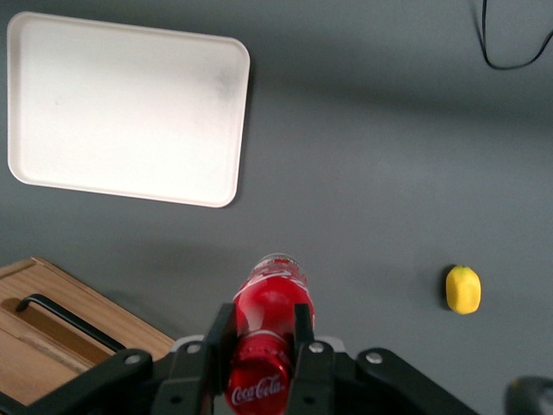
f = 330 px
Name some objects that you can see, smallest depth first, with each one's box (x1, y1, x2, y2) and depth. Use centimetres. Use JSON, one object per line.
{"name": "wooden drawer box", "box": [0, 258, 174, 405], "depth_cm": 41.8}
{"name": "yellow toy fruit", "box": [446, 265, 481, 315], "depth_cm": 53.5}
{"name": "white rectangular tray", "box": [8, 12, 250, 208], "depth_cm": 54.1}

